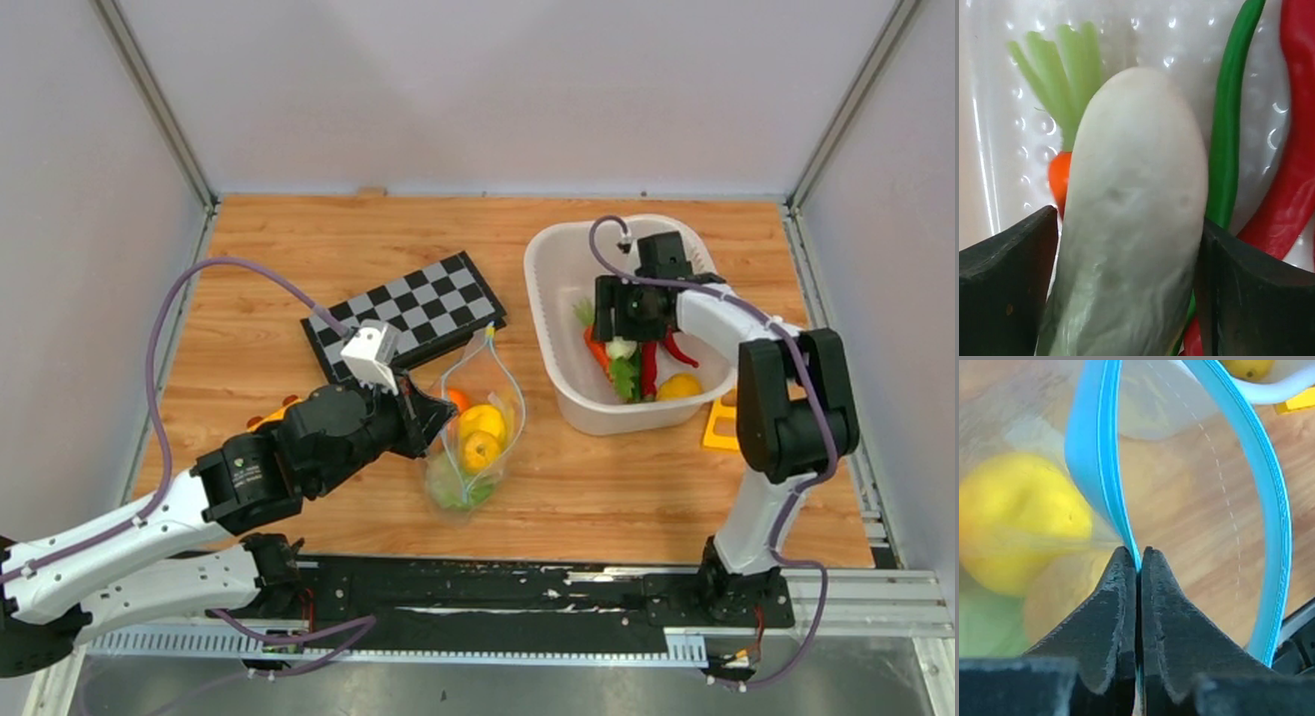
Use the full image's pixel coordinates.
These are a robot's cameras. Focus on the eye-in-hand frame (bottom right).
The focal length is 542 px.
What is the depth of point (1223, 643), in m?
0.086
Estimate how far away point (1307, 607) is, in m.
0.511
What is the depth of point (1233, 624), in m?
0.457
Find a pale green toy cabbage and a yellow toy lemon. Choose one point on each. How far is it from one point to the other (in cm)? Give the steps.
Pale green toy cabbage: at (968, 624), depth ≈ 26.4 cm
Yellow toy lemon: at (1018, 512), depth ≈ 25.7 cm
Gap across the image ≈ 6.1 cm
Depth gap = 26.4 - 25.7 = 0.7 cm
Total distance = √(gap across the image² + depth gap²) = √(6.1² + 0.7²) = 6.1 cm
